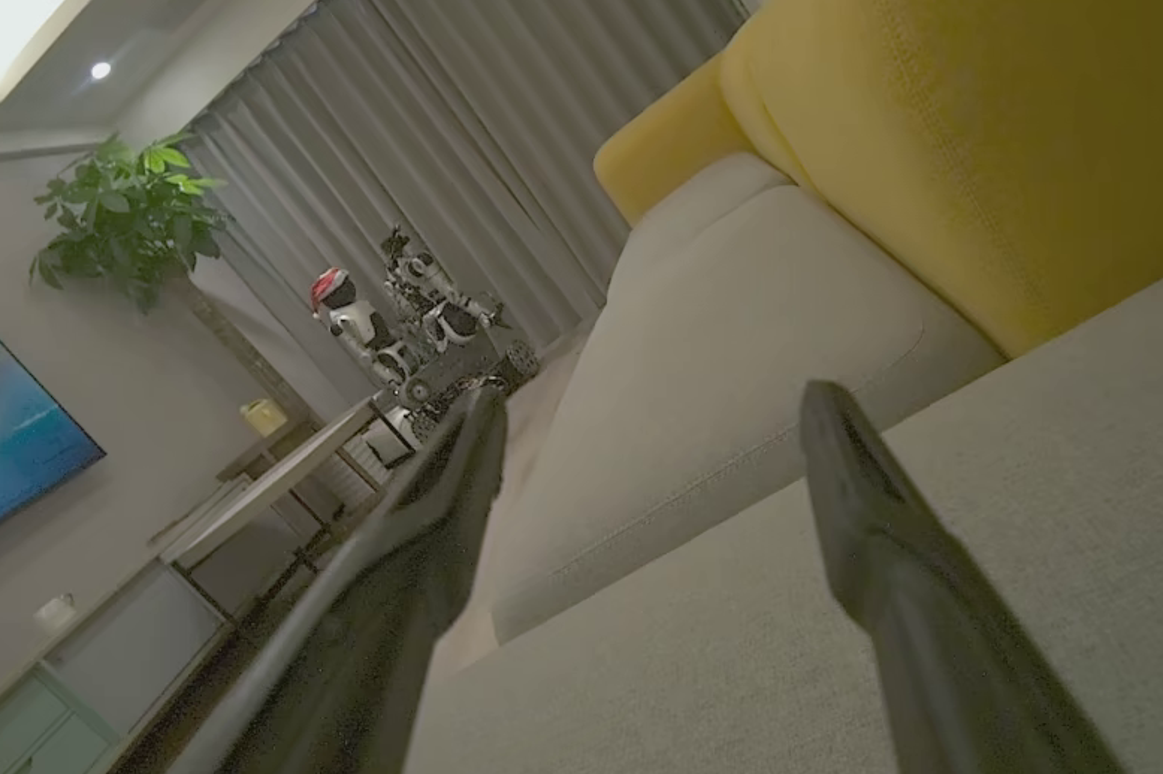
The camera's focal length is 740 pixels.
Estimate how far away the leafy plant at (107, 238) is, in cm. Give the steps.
Real size ≈ 73.9 cm
Edge pixels: (49, 285), (188, 173)
Size in pixels = √((188 - 49)² + (285 - 173)²) = 179 px
Depth = focal length · real size / size in pixels = 740 · 73.9 / 179 = 305.5 cm
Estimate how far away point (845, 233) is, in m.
1.033
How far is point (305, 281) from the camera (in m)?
4.061
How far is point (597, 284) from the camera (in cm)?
394.2
